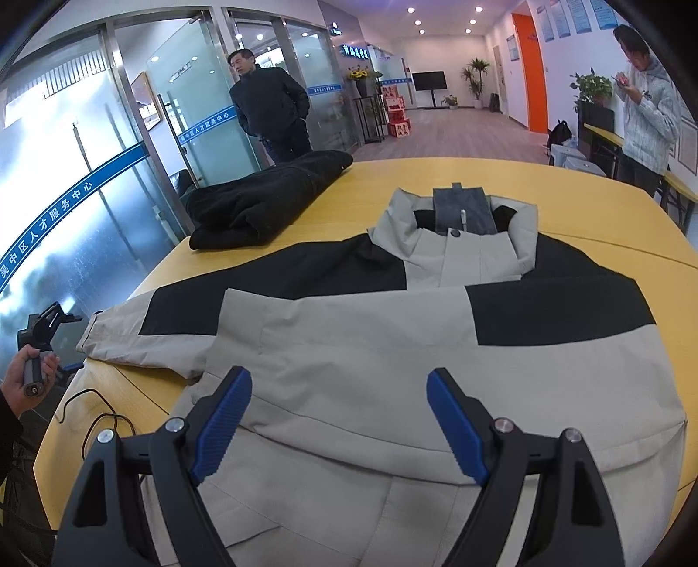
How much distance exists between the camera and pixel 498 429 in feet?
0.221

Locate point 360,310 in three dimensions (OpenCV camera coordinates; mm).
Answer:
(21, 10, 256)

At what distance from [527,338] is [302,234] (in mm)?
379

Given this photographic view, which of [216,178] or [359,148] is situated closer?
[216,178]

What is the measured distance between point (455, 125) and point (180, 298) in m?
5.550

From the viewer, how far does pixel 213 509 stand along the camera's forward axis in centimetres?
15.3

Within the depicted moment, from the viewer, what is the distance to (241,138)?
189.0 centimetres

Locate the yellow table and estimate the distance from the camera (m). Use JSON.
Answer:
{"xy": [502, 179], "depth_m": 0.471}

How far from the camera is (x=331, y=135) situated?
3168 millimetres

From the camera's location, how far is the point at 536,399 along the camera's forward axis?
0.150 meters

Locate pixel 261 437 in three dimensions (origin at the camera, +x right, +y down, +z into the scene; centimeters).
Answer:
(-6.7, 11.8, 20.1)

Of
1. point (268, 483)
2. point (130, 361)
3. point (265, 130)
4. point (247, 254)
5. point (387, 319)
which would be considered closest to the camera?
point (268, 483)

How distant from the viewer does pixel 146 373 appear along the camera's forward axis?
0.295 meters

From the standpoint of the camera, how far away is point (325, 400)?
214 millimetres

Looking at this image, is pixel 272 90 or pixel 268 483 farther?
pixel 272 90

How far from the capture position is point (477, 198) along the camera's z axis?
0.338m

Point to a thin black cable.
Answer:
(115, 415)

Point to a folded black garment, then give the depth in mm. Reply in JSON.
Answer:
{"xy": [266, 205], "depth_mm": 456}

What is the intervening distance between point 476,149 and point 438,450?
150.80 inches

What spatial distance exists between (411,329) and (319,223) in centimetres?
30.8
